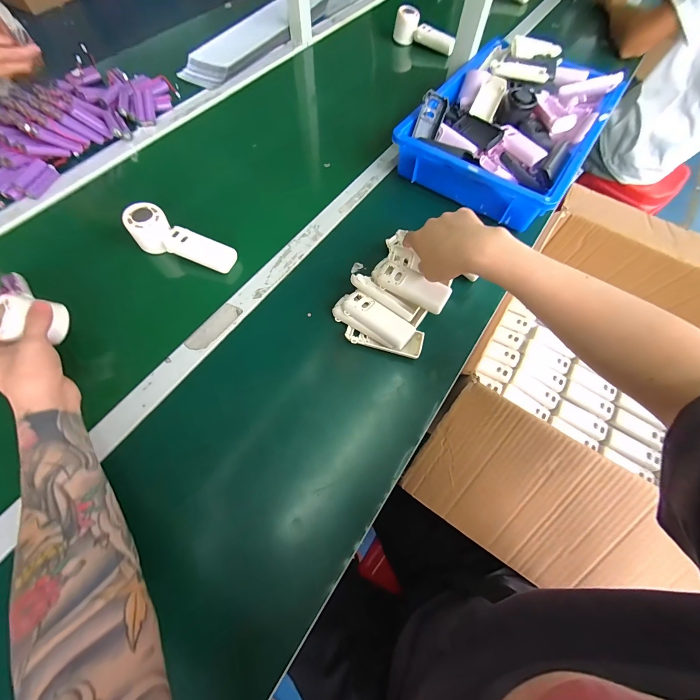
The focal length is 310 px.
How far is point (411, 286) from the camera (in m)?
0.435
